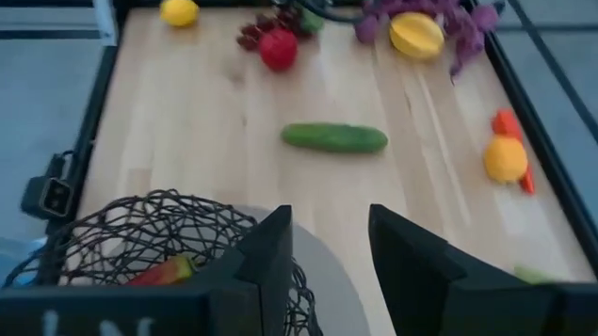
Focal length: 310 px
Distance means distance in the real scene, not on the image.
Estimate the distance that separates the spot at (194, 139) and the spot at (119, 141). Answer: The distance is about 4.6 inches.
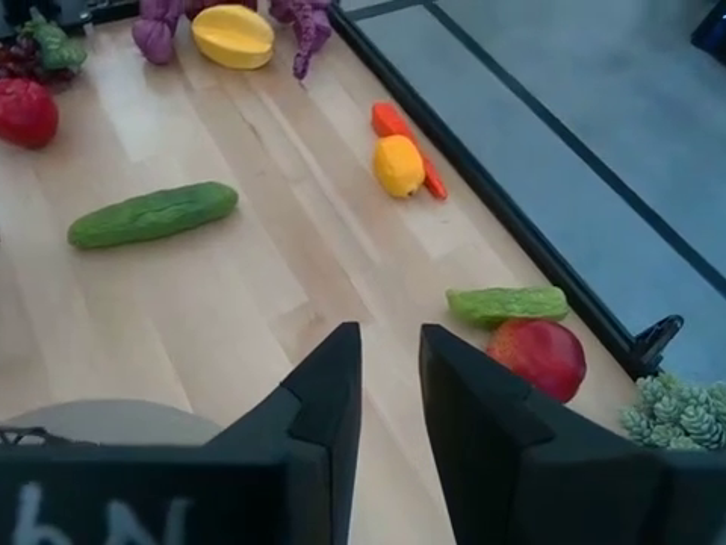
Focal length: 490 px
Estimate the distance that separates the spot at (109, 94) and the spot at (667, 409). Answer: The distance is about 25.5 inches.
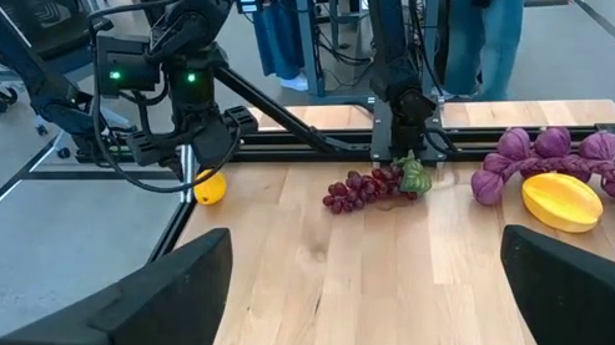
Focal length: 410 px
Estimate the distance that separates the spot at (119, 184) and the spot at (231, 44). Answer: The distance is about 60.6 inches.
